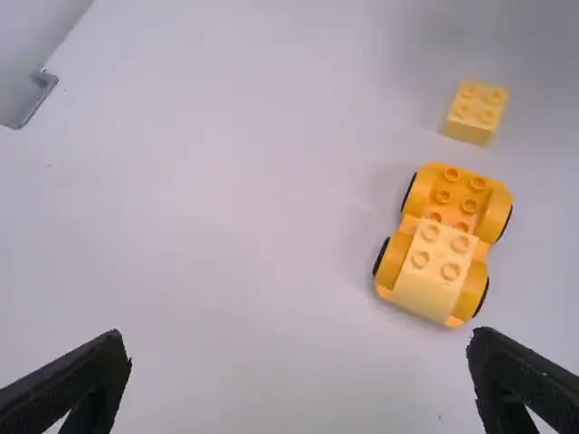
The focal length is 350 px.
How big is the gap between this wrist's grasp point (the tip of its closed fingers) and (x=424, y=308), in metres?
0.118

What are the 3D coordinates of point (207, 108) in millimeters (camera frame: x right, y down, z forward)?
(-77, -95, 301)

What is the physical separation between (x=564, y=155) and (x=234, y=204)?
231 millimetres

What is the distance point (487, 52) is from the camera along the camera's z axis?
274 mm

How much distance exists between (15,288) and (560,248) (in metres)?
0.385

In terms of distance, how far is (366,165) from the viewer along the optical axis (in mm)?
258

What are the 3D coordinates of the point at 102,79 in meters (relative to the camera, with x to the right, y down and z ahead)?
(-0.187, -0.136, 0.336)

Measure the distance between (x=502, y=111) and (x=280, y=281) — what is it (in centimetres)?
20.2

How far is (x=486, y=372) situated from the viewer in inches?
3.37

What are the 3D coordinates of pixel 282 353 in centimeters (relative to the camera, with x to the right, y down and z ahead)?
(-0.9, 8.3, 22.1)

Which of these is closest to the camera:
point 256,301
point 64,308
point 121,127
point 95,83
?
point 256,301

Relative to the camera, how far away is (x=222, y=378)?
22.2 cm

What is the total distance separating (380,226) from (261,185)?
0.093m

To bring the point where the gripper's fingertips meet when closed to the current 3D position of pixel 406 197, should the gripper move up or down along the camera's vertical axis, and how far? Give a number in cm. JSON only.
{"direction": "up", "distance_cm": 4.9}

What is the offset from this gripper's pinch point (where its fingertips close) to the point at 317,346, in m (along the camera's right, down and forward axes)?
(0.012, 0.044, 0.125)

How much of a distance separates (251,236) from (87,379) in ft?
0.585

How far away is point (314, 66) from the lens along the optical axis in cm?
29.8

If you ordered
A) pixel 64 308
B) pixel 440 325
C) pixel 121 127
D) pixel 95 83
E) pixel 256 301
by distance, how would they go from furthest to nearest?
1. pixel 95 83
2. pixel 121 127
3. pixel 64 308
4. pixel 256 301
5. pixel 440 325

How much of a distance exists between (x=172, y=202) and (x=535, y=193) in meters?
0.257

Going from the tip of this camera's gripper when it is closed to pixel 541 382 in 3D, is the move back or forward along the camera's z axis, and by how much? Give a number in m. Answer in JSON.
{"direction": "back", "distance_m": 0.028}

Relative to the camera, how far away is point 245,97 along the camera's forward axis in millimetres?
299

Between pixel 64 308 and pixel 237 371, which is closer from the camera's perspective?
pixel 237 371

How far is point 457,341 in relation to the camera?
8.17 inches

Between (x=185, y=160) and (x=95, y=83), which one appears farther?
(x=95, y=83)

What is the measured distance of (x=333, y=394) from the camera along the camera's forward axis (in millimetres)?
208

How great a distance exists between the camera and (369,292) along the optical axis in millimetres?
226
